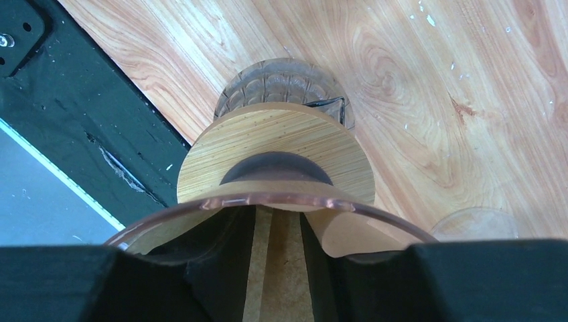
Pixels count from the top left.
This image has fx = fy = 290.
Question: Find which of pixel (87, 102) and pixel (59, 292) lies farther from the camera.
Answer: Pixel (87, 102)

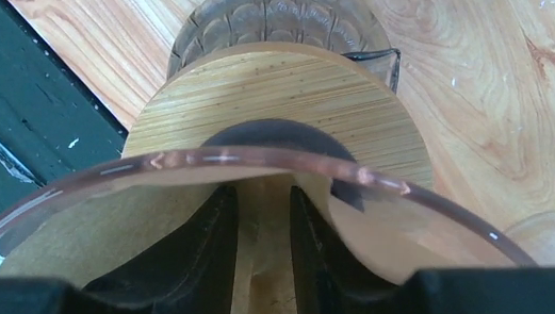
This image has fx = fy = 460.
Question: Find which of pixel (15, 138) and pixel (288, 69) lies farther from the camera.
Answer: Pixel (15, 138)

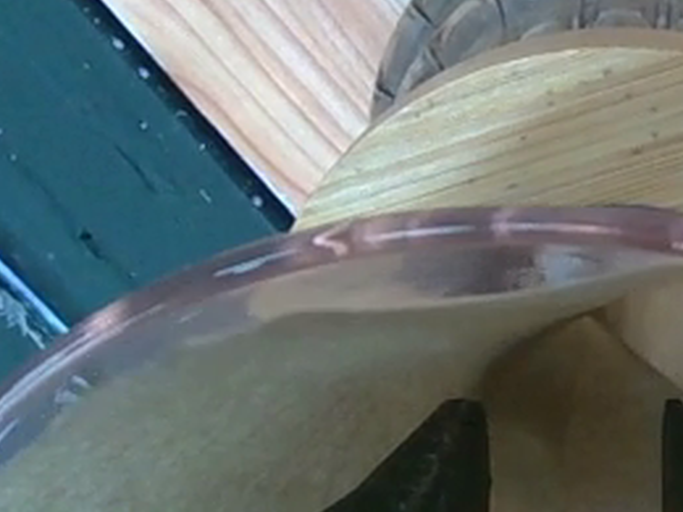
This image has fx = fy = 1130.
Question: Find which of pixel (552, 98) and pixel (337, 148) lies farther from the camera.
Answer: Pixel (337, 148)

